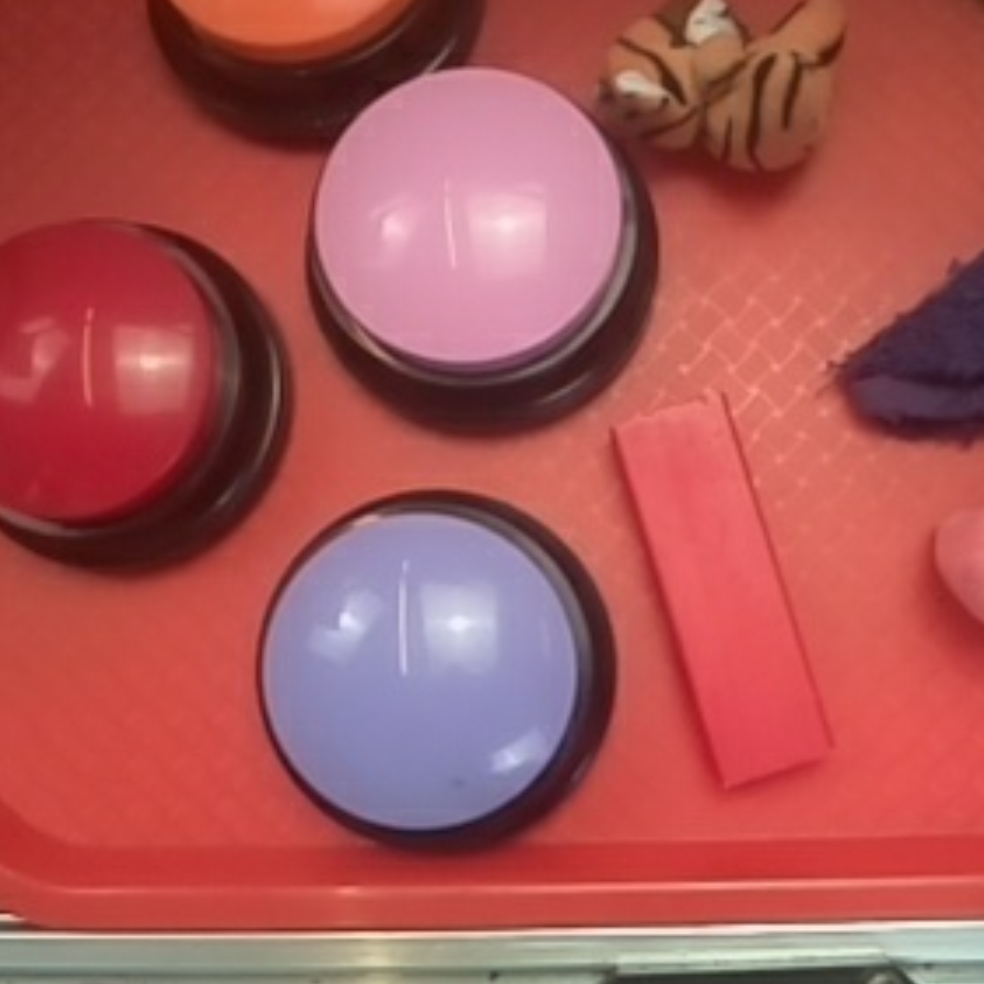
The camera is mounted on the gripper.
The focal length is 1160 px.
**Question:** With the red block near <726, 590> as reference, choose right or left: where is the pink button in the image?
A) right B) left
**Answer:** B) left

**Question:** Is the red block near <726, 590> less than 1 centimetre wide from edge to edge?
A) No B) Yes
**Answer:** A) No

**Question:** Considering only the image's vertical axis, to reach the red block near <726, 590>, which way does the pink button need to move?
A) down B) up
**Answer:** A) down

